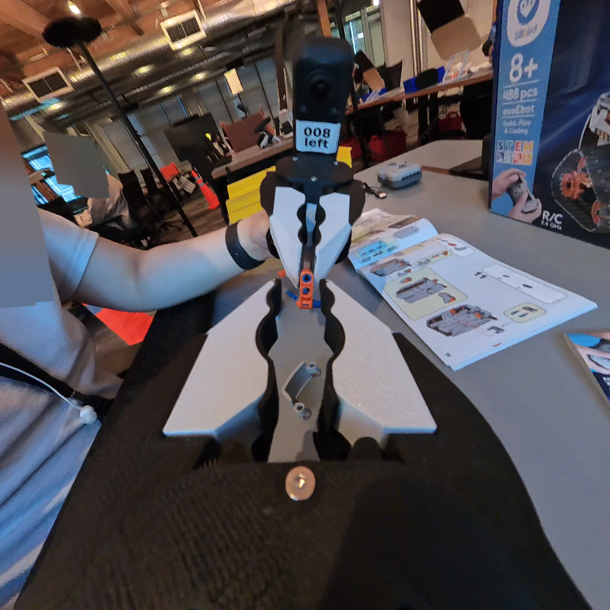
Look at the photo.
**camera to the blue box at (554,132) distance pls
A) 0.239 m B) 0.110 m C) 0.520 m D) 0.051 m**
A

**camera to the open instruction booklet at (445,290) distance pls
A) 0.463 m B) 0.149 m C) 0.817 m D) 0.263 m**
D

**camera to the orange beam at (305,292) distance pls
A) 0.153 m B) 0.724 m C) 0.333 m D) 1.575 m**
A

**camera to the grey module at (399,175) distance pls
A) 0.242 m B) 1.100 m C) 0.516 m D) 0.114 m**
C

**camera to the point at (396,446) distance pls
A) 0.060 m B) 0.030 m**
A

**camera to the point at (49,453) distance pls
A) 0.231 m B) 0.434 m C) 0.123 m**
A

